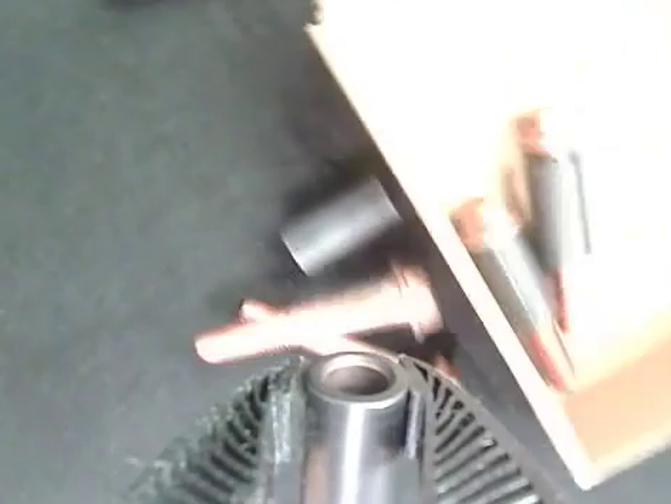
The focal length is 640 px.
**Question:** is the spot at pixel <242, 489> nearer to camera compared to the sleeve near <349, 474>
**Answer:** Yes

**Question:** Find the depth of the spot at pixel <532, 343>. I need it in cm. Leave out the unit.
**Answer:** 23.6

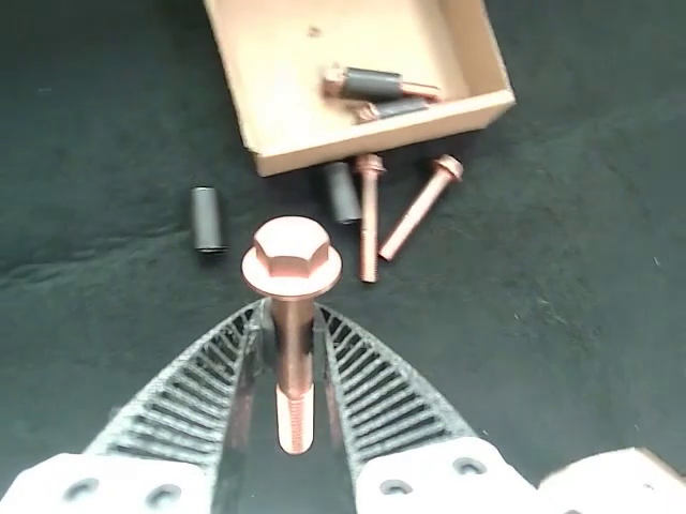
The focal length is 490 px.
**Question:** is the spot at pixel <87, 61> nearer to camera compared to the spot at pixel <157, 388>
**Answer:** No

**Question:** Find the depth of the copper bolt near <292, 262>. I need it in cm. Leave out the unit.
**Answer:** 10.7

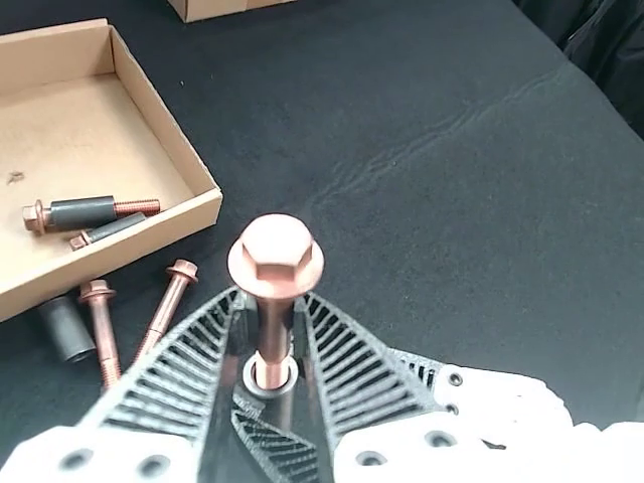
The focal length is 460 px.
**Question:** is the box near <92, 132> nearer to camera compared to the bolt near <274, 264>
**Answer:** No

**Question:** Find the depth of the spare sleeve near <63, 328>. I need it in cm. Leave out the unit.
**Answer:** 24.7

